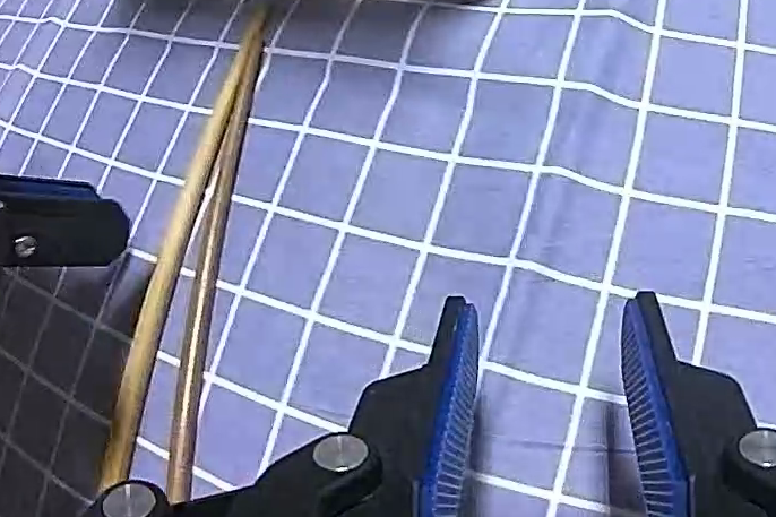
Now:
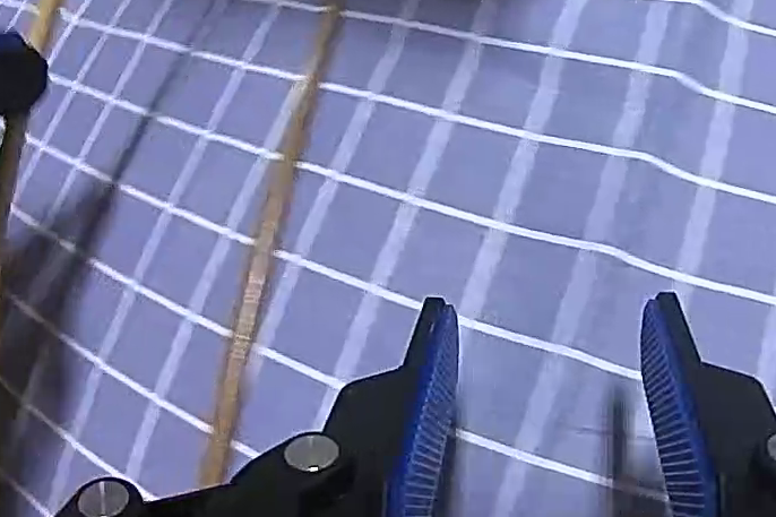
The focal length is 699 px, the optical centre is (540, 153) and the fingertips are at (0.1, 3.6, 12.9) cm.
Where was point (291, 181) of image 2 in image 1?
[226, 215]
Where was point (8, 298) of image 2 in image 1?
out of view
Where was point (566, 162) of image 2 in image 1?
[491, 182]
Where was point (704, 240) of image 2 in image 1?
[628, 250]
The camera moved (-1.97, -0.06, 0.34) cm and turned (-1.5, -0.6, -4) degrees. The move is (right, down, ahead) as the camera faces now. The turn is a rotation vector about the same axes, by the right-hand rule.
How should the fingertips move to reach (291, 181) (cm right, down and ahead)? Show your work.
Match in image 1: (226, 215)
Lens distortion: too large to triangulate
Estimated depth: about 20.4 cm
Right of the camera: about -7.6 cm
Down from the camera: about 0.9 cm
From the fingertips = (right, down, depth) - fingertips = (-7.6, 0.9, 20.4) - (0.1, 3.6, 12.9) = (-7.7, -2.7, 7.5) cm
Between the fingers? no
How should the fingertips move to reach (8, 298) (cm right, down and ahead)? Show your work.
Match in image 1: out of view, so can't triangulate
Estimated depth: about 19.6 cm
Right of the camera: about -19.4 cm
Down from the camera: about 5.3 cm
From the fingertips = (right, down, depth) - fingertips = (-19.4, 5.3, 19.6) - (0.1, 3.6, 12.9) = (-19.5, 1.7, 6.7) cm
Between the fingers? no
